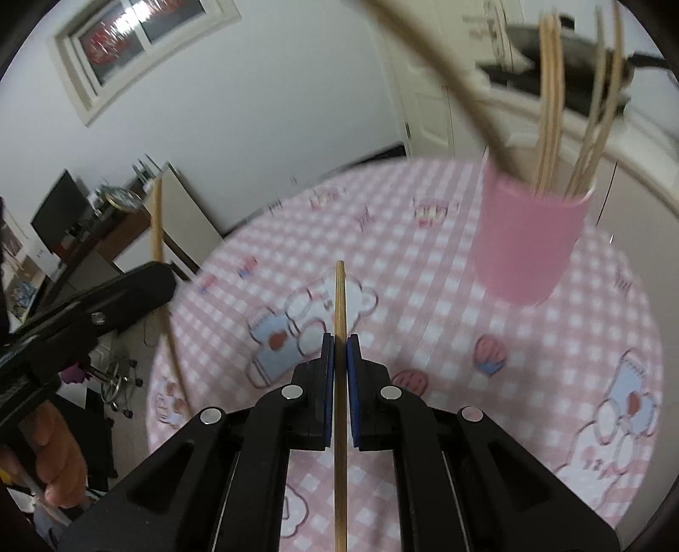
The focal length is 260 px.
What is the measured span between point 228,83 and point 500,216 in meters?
1.485

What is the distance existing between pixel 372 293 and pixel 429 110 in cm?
138.8

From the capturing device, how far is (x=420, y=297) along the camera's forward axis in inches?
8.49

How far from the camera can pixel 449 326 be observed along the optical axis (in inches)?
7.52

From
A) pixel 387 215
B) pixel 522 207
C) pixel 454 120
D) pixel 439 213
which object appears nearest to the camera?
pixel 522 207

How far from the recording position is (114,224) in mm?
718

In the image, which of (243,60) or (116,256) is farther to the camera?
(243,60)

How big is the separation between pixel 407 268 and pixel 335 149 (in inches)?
59.63

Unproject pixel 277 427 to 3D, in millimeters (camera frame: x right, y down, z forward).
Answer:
(-17, 42, 63)

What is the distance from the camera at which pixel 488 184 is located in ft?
0.453

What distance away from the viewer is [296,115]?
4.225ft

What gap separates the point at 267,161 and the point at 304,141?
0.824 feet

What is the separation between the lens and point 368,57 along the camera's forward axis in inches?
45.05

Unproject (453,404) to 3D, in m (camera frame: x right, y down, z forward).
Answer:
(0.080, 0.088, 0.154)

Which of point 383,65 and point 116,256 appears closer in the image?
point 116,256

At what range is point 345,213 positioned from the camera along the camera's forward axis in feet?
1.043

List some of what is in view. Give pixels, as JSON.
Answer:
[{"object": "desk", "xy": [98, 229]}]

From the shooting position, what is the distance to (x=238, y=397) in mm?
208
